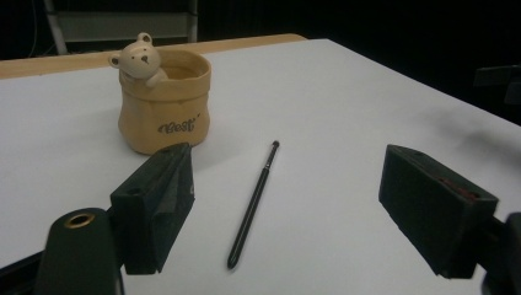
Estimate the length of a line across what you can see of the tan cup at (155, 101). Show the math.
Physical span ≈ 7.0 cm
Endpoints: (124, 101), (207, 103)
Span in pixels = √((207 - 124)² + (103 - 101)²) = 83 px
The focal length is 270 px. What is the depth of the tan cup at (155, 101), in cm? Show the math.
Depth = focal length × physical span / span in pixels = 270 × 7.0 / 83 = 22.8 cm
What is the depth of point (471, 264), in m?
0.070
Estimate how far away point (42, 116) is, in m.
0.267
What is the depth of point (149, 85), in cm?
20.5
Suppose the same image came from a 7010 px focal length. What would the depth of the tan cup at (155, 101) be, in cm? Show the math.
Depth = focal length × physical span / span in pixels = 7010 × 7.0 / 83 = 591.2 cm
